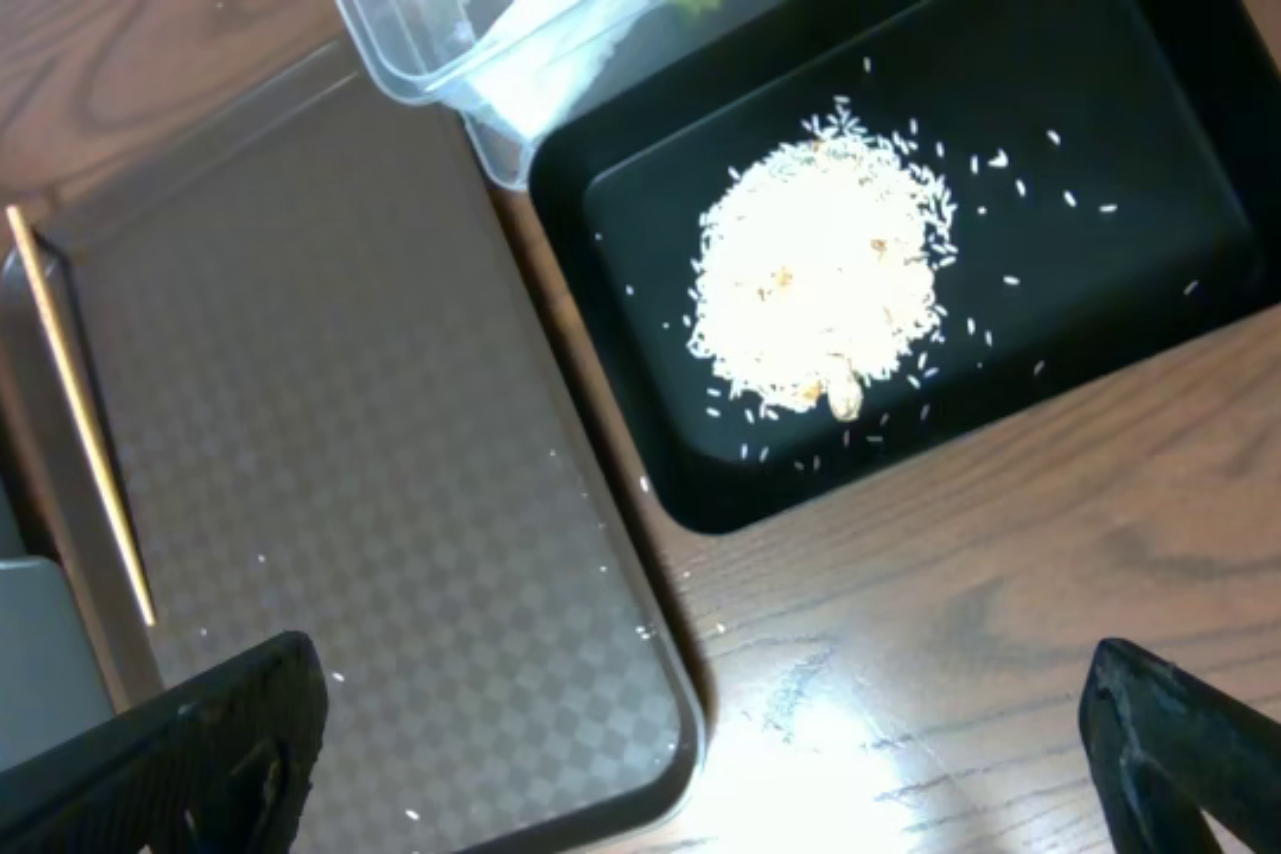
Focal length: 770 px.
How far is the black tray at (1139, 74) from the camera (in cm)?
29.3
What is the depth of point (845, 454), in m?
0.337
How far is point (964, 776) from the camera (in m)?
0.329
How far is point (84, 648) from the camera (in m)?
0.426
